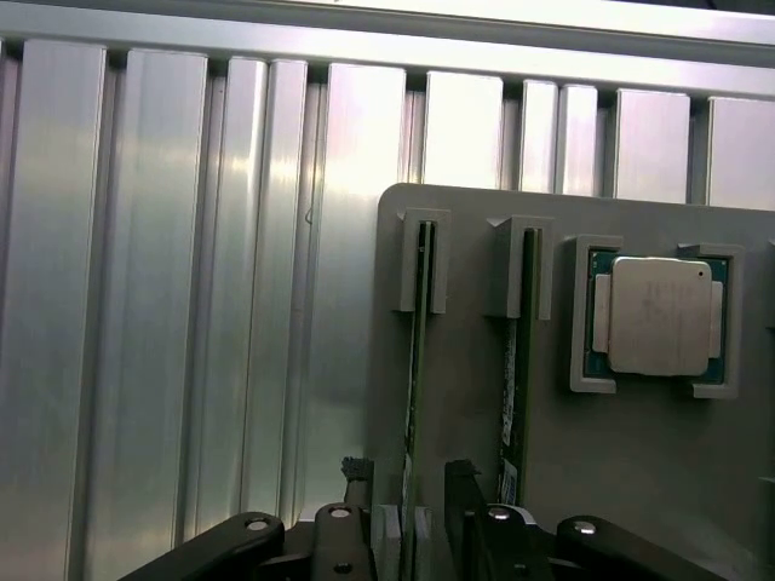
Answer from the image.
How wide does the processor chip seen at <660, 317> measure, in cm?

5.2 cm

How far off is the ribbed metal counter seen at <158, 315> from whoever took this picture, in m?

0.185 m

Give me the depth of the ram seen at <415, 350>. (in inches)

6.6 in

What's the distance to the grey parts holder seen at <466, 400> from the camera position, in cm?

18.2 cm

